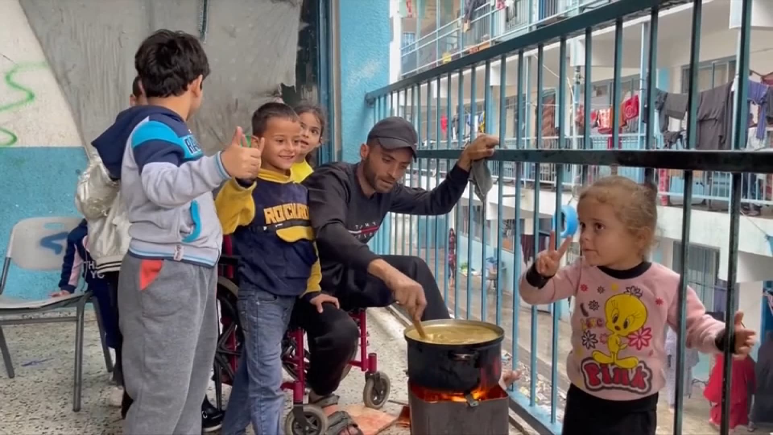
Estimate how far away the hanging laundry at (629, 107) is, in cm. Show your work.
Endpoints: (637, 94), (621, 124)
True size ≈ 29.4 cm
Size in pixels = √((637 - 621)² + (124 - 94)²) = 34 px
Focal length ≈ 650 px
Distance from the camera = focal length × true size / size in pixels = 650 × 29.4 / 34 = 562.1 cm
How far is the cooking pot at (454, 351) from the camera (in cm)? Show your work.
Endpoints: (407, 355), (501, 356)
True size ≈ 24.9 cm
Size in pixels = √((501 - 407)² + (356 - 355)²) = 94 px
Distance from the camera = focal length × true size / size in pixels = 650 × 24.9 / 94 = 172.2 cm
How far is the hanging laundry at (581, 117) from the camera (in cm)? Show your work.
Endpoints: (581, 103), (581, 134)
True size ≈ 35.8 cm
Size in pixels = 134 - 103 = 31 px
Distance from the camera = focal length × true size / size in pixels = 650 × 35.8 / 31 = 750.6 cm
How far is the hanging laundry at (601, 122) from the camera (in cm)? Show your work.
Endpoints: (601, 108), (601, 134)
True size ≈ 31.4 cm
Size in pixels = 134 - 108 = 26 px
Distance from the camera = focal length × true size / size in pixels = 650 × 31.4 / 26 = 785.0 cm
